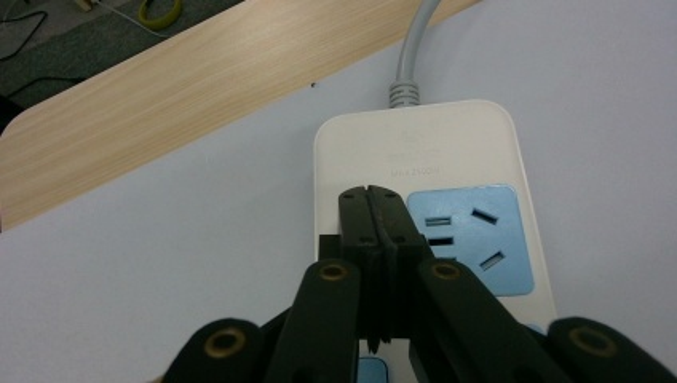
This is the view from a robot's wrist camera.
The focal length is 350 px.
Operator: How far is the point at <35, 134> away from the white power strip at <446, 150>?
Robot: approximately 25.4 cm
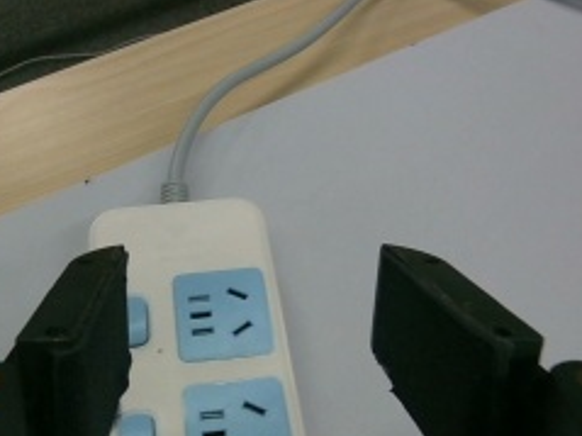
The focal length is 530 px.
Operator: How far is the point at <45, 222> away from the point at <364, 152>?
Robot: approximately 16.1 cm
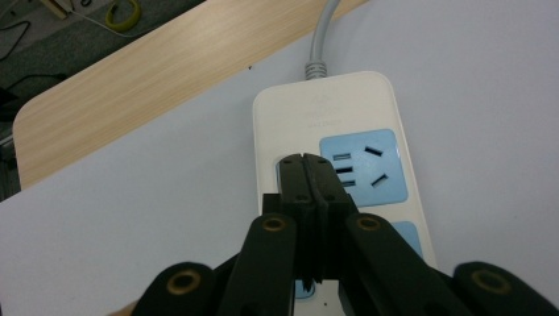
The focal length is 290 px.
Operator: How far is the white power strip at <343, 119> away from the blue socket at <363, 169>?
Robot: approximately 2.6 cm
